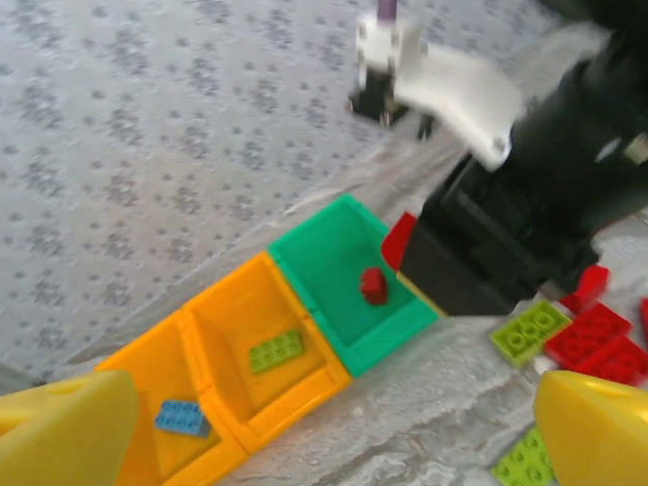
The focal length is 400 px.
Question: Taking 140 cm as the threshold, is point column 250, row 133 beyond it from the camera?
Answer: nope

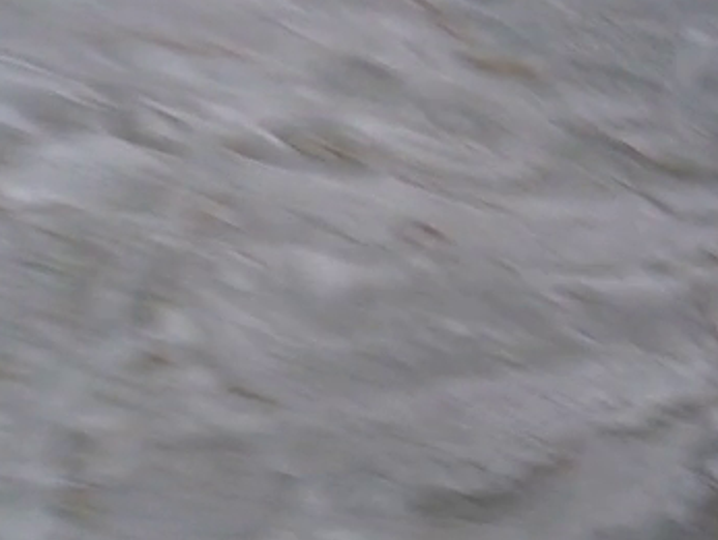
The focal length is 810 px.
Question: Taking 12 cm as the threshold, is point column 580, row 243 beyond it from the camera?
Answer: yep

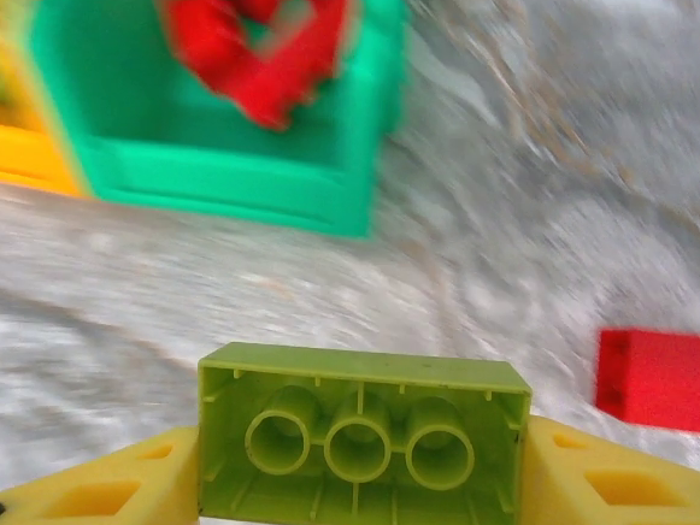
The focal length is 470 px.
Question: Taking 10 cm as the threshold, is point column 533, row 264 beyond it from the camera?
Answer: yep

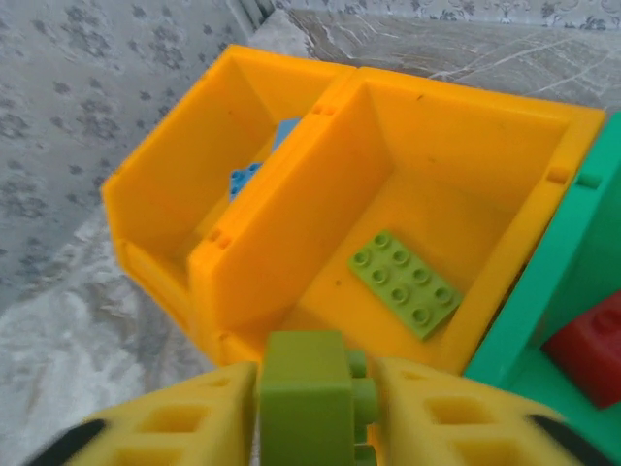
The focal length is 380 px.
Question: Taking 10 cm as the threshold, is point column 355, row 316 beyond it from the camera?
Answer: yep

